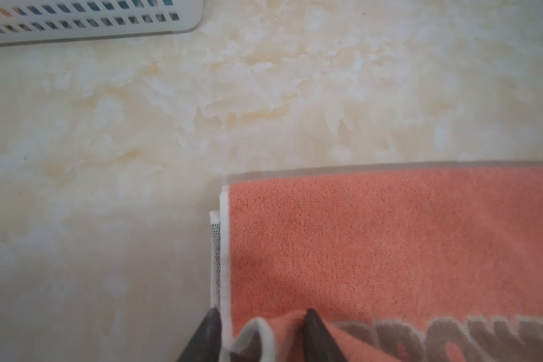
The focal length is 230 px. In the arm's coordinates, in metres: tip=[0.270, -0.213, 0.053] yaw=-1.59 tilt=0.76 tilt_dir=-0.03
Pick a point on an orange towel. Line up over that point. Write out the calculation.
Orange towel: pixel (440, 264)
Spot straight below the gripper: (259, 323)
Offset right in the image: about 0.105 m
Offset up in the image: about 0.021 m
Image right, in the arm's axes = (cos(yaw), sin(yaw)) = (cos(-1.59), sin(-1.59)) = (-0.019, -1.000)
Image up, in the arm's axes = (-sin(yaw), cos(yaw)) = (1.000, -0.019)
Move = offset right * image right + offset up * image up = 0.105 * (-0.019, -1.000) + 0.021 * (1.000, -0.019) = (0.019, -0.105) m
Goal = tip + move = (0.270, -0.213) + (0.019, -0.105) = (0.289, -0.318) m
Length of the move = sqrt(0.019^2 + (-0.105)^2) = 0.107 m
Lined up already (within 0.02 m)? 0.107 >= 0.02, so no
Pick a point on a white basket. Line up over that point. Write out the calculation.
White basket: pixel (14, 10)
Spot straight below the gripper: (259, 323)
Offset right in the image: about -0.171 m
Offset up in the image: about 0.185 m
Image right, in the arm's axes = (cos(yaw), sin(yaw)) = (cos(-1.59), sin(-1.59)) = (-0.019, -1.000)
Image up, in the arm's axes = (-sin(yaw), cos(yaw)) = (1.000, -0.019)
Move = offset right * image right + offset up * image up = -0.171 * (-0.019, -1.000) + 0.185 * (1.000, -0.019) = (0.188, 0.167) m
Goal = tip + move = (0.270, -0.213) + (0.188, 0.167) = (0.458, -0.046) m
Length of the move = sqrt(0.188^2 + 0.167^2) = 0.251 m
Lined up already (within 0.02 m)? 0.251 >= 0.02, so no
